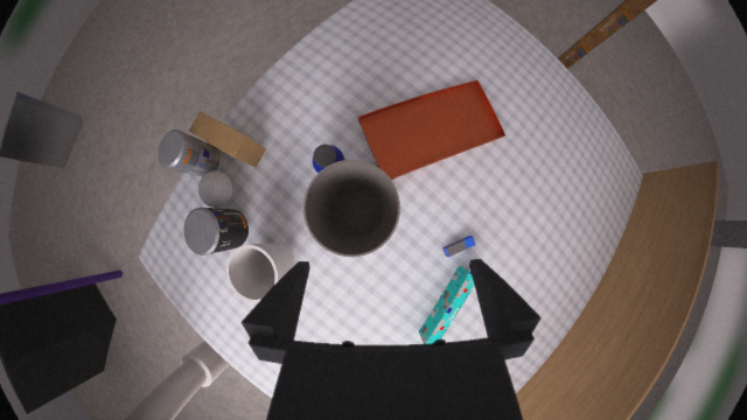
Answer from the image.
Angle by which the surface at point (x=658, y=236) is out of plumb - 0 deg
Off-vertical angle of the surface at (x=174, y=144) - 90 deg
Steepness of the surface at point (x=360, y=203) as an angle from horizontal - 0 deg
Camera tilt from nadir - 2 deg
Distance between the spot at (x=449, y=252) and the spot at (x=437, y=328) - 0.131 m
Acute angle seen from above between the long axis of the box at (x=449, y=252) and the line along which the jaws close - 21 deg
